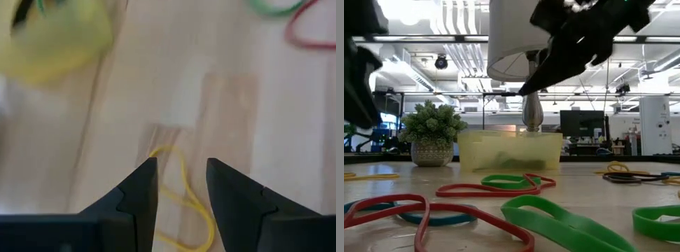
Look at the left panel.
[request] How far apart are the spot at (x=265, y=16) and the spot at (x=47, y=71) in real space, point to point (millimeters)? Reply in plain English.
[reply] The spot at (x=47, y=71) lies at a distance from the spot at (x=265, y=16) of about 201 millimeters.
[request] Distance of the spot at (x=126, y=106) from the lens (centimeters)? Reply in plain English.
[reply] The spot at (x=126, y=106) appears at a camera distance of 19.8 centimeters.
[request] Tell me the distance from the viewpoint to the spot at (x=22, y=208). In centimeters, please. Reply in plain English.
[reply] From the viewpoint of this photo, the spot at (x=22, y=208) is 20.1 centimeters away.
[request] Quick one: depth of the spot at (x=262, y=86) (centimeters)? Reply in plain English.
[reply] From the viewpoint of this photo, the spot at (x=262, y=86) is 17.2 centimeters away.
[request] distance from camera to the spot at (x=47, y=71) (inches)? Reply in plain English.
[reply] The depth of the spot at (x=47, y=71) is 8.5 inches.
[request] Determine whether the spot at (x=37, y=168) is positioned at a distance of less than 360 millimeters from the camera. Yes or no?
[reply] Yes.
